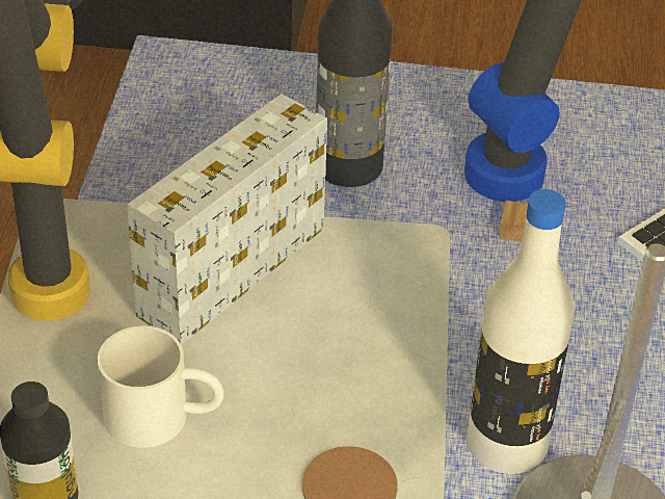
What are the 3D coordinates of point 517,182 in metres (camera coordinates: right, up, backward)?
(0.198, 0.072, -1.689)

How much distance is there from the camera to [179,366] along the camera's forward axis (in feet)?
4.65

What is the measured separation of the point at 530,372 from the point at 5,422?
0.45m

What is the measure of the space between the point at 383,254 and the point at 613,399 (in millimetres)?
424

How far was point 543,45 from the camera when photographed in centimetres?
160.1

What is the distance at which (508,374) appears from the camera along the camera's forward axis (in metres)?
1.35

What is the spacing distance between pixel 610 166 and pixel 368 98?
30.5cm

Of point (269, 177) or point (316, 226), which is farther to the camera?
point (316, 226)

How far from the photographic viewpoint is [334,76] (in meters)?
1.62

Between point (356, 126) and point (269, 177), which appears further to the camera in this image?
point (356, 126)

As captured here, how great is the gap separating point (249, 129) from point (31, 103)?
9.89 inches

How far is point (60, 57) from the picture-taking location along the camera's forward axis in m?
1.42

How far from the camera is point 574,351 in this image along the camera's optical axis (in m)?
1.56

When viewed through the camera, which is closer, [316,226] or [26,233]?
[26,233]

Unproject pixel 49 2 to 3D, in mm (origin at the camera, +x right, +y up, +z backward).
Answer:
(-258, 225, -1444)

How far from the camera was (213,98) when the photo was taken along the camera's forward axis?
1826 mm

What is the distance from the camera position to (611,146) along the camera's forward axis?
5.860 feet
